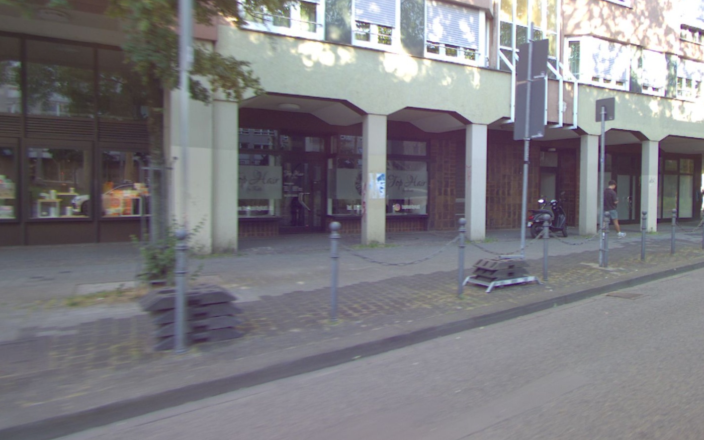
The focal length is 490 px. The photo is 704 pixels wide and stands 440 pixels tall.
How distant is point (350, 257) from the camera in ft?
32.3

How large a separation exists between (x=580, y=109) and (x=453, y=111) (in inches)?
185

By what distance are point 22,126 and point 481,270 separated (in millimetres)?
10266

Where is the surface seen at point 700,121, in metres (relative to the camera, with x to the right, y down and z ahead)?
(12.95, -3.51, 17.13)

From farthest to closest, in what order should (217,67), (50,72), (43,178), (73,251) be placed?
(50,72) > (43,178) > (73,251) > (217,67)

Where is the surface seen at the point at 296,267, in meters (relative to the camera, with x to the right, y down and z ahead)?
(-0.96, 0.80, 8.83)

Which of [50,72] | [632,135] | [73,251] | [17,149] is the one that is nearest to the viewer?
[73,251]

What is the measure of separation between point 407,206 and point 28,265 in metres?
9.54

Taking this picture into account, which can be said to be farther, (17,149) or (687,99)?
(687,99)

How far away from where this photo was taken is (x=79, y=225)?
11952mm

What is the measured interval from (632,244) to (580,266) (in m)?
4.56

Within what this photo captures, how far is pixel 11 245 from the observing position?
11.3 meters

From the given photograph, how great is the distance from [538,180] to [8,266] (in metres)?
15.1

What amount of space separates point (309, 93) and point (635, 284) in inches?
297

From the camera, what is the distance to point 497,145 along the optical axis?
53.8ft

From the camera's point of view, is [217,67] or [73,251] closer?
[217,67]

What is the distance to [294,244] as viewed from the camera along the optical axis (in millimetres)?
11841

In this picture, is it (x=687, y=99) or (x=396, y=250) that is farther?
(x=687, y=99)

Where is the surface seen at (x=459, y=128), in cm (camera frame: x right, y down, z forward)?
(351, -287, 1570)

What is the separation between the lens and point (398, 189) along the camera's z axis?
15031 millimetres

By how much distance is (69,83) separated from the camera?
1686 cm

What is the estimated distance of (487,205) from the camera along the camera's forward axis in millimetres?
16416

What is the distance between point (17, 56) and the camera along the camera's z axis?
13.4 meters
